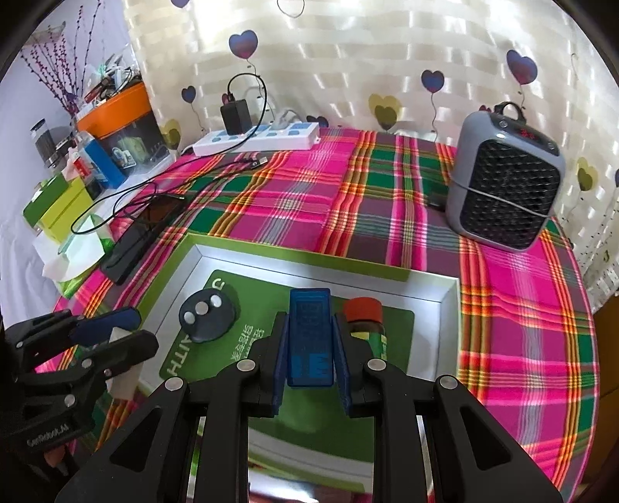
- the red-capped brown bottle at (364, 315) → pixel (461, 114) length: 16.0 inches
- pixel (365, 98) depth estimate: 13.9 inches
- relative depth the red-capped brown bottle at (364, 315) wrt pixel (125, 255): -4.1 inches
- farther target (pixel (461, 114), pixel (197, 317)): pixel (461, 114)
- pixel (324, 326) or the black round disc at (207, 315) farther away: the black round disc at (207, 315)
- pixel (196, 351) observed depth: 6.7 inches
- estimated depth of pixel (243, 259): 8.3 inches
